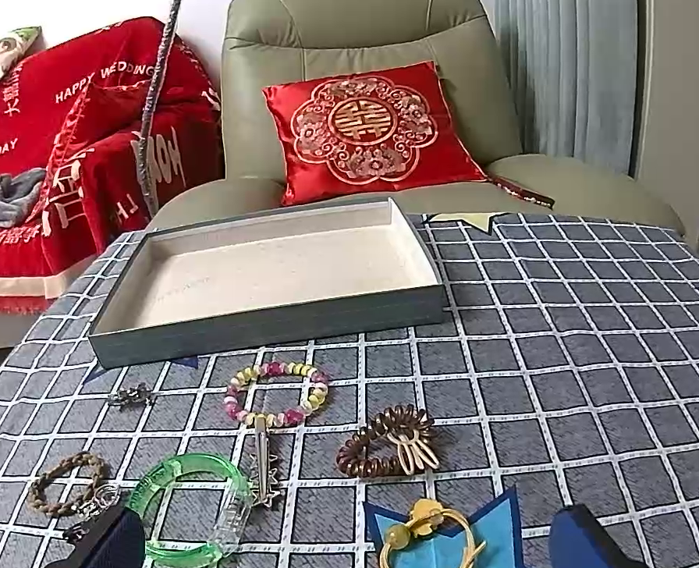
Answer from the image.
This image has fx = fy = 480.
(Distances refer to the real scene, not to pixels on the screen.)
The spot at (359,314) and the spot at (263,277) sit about 139 mm from each other.
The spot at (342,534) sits 225 mm from the camera.
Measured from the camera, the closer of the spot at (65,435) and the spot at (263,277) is the spot at (65,435).
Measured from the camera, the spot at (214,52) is 1591 mm away.
